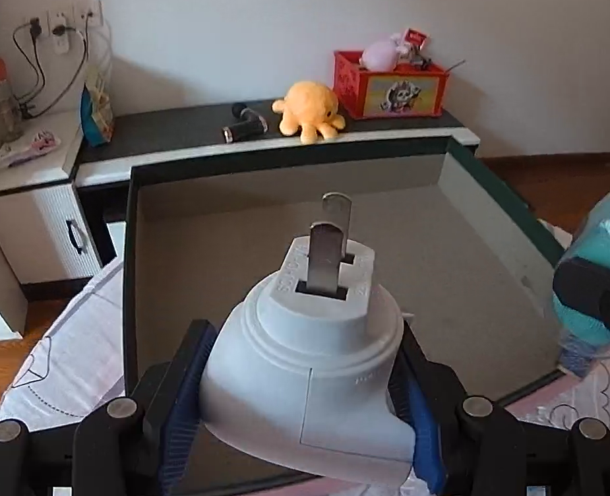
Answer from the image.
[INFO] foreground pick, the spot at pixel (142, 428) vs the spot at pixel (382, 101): spot at pixel (142, 428)
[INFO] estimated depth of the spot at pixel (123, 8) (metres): 0.95
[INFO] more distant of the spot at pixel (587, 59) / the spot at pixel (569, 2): spot at pixel (587, 59)
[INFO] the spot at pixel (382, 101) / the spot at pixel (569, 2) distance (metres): 1.17
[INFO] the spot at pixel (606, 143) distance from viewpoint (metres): 2.01
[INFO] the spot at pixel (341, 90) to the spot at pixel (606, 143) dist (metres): 1.96
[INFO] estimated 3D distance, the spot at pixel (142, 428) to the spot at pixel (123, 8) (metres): 1.24
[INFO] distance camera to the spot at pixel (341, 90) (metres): 1.26
